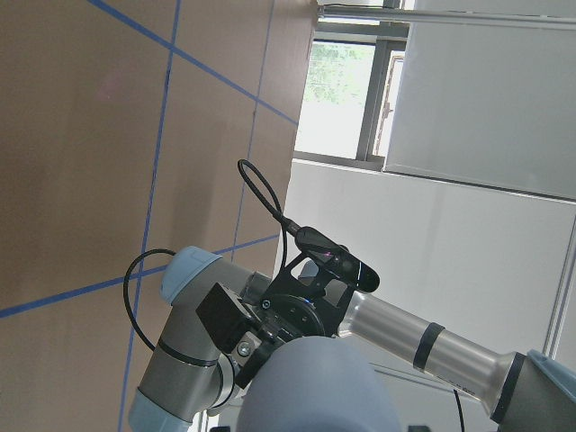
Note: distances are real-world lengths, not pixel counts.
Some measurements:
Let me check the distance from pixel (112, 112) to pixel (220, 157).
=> 36.5cm
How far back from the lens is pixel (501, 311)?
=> 212.0cm
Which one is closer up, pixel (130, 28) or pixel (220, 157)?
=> Pixel (130, 28)
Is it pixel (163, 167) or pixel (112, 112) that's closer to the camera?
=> Pixel (112, 112)
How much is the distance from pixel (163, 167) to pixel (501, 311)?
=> 197.5cm
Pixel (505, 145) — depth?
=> 211.6cm
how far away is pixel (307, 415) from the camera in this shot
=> 19.9cm
